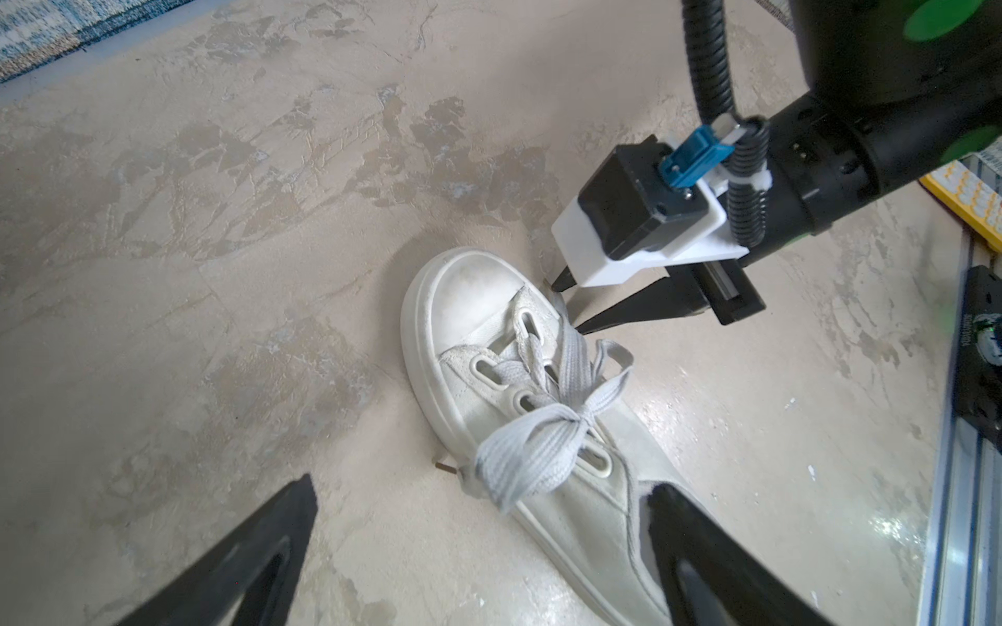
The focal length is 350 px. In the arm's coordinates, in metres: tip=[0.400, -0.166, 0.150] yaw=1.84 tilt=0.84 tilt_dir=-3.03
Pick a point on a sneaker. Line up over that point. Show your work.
Sneaker: at (534, 422)
Spot straight below the gripper: (438, 471)
Error right in the image ≈ 0.029 m
Error up in the image ≈ 0.021 m
Image right, in the arm's axes = (cos(yaw), sin(yaw)) = (cos(1.84), sin(1.84)) = (-0.266, 0.964)
Image up, in the arm's axes = (-sin(yaw), cos(yaw)) = (-0.964, -0.266)
Move = error right × image right + error up × image up = 0.029 × (-0.266, 0.964) + 0.021 × (-0.964, -0.266) = (-0.028, 0.022) m
Target = tip + move = (0.400, -0.166) + (-0.028, 0.022) = (0.372, -0.144) m
Length of the move = √((-0.028)² + 0.022²) = 0.036 m
Lined up to begin with (within 0.02 m)? 0.036 ≥ 0.02, so no
